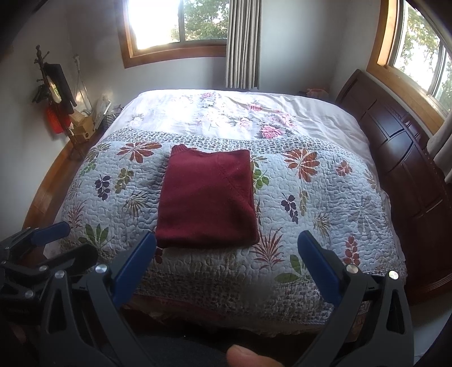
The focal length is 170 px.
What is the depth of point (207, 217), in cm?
49.1
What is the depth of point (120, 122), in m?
1.44
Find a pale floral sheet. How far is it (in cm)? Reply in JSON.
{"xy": [313, 167], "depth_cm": 76.7}
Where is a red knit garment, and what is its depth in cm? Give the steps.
Pixel: (206, 204)
Edge pixels: (160, 195), (253, 197)
Span in pixels = sqrt((253 - 160)**2 + (197 - 195)**2) = 93 px
Physical span ~ 30.4 cm
Depth = focal length * physical span / span in pixels = 170 * 30.4 / 93 = 55.6 cm
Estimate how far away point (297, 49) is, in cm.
171.3
